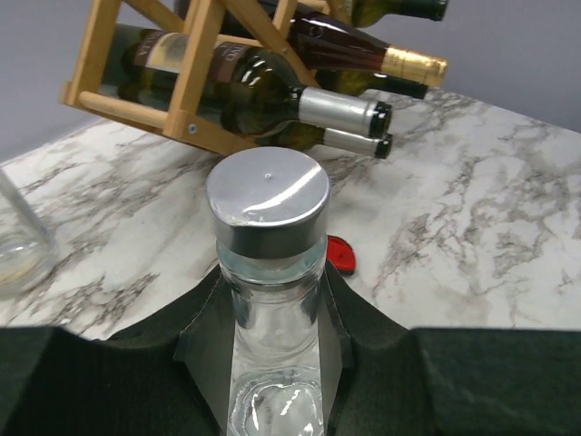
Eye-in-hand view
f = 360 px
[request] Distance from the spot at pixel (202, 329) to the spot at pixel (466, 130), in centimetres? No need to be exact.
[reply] My estimate is 55 centimetres.
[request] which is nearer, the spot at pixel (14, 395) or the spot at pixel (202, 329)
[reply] I'd say the spot at pixel (14, 395).
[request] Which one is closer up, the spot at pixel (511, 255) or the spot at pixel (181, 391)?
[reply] The spot at pixel (181, 391) is nearer.
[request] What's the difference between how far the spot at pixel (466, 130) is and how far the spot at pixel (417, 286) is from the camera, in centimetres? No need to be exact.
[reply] I'd say 18 centimetres.
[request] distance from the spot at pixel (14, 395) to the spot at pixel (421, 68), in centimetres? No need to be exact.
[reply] roughly 40 centimetres
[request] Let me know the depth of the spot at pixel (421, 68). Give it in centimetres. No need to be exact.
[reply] Estimated at 36 centimetres.
